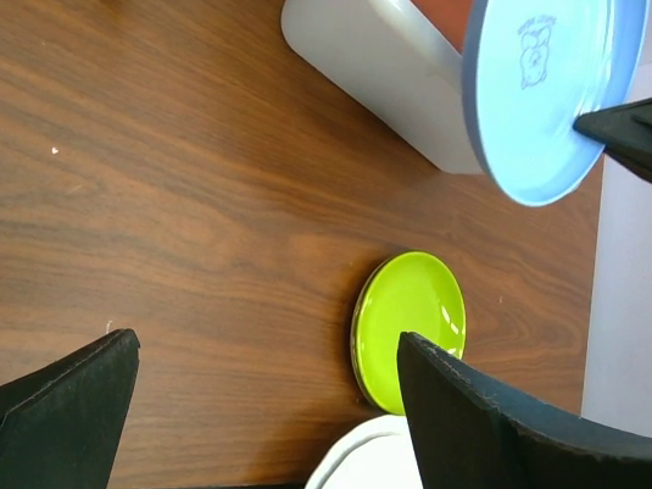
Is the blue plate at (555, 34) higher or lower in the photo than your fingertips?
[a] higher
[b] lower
a
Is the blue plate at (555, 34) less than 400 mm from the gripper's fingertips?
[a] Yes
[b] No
a
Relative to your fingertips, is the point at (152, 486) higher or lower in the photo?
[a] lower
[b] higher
a
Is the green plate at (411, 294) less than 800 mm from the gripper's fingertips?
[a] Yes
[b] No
a
